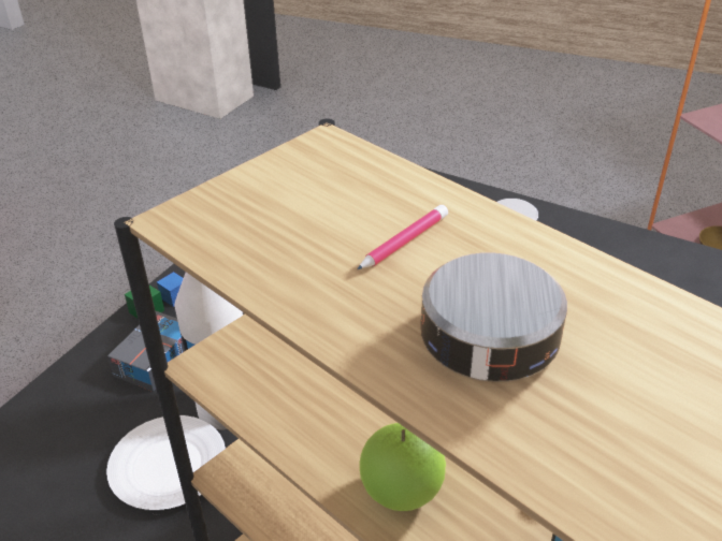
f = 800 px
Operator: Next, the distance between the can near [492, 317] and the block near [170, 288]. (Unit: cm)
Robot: 83.4 cm
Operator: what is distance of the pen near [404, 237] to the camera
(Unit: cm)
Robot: 56.0 cm
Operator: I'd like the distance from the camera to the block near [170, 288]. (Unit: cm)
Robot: 120.6 cm
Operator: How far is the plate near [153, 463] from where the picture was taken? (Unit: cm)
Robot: 98.8 cm
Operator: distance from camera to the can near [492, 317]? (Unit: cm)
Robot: 45.4 cm
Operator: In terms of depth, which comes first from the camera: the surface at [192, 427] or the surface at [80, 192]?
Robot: The surface at [192, 427]
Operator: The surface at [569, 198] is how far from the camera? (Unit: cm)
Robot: 259.1 cm
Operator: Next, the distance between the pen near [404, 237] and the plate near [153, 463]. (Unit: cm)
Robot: 57.7 cm
